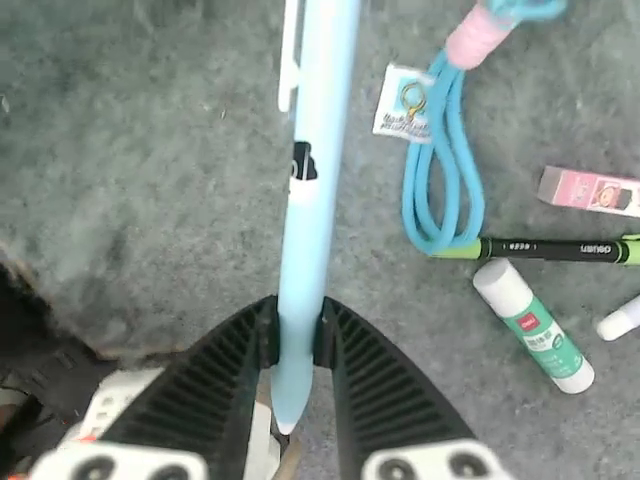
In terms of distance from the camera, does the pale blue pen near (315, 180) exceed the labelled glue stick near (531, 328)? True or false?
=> false
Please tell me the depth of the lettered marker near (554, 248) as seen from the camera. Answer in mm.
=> 219 millimeters
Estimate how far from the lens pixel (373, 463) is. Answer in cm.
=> 7.7 centimeters
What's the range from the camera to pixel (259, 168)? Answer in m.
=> 0.205 meters
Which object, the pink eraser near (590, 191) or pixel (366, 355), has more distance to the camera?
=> the pink eraser near (590, 191)
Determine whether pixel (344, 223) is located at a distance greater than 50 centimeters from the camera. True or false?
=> false
